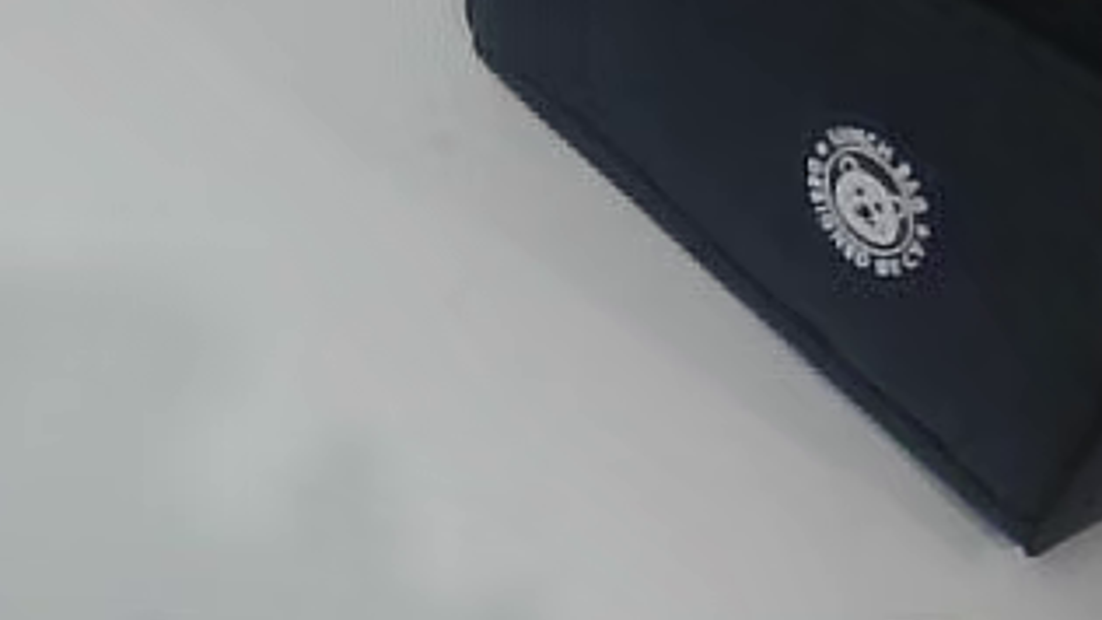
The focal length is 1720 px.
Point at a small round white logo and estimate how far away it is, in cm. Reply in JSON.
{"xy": [876, 190], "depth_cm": 35.9}
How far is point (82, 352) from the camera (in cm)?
42.5
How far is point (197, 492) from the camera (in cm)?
39.9
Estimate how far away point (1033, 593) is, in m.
0.380
